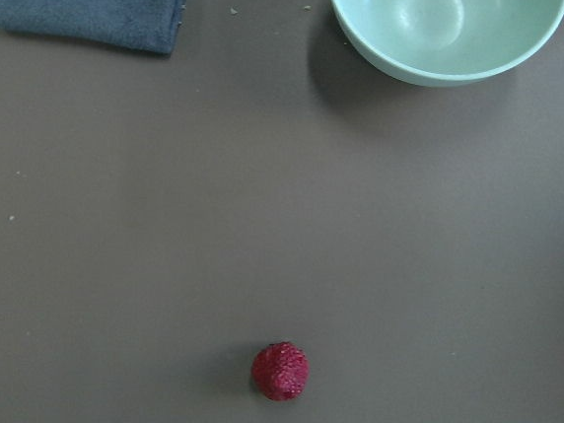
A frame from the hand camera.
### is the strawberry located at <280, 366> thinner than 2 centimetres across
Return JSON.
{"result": false}

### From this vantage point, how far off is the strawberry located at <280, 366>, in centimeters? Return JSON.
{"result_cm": 24.4}

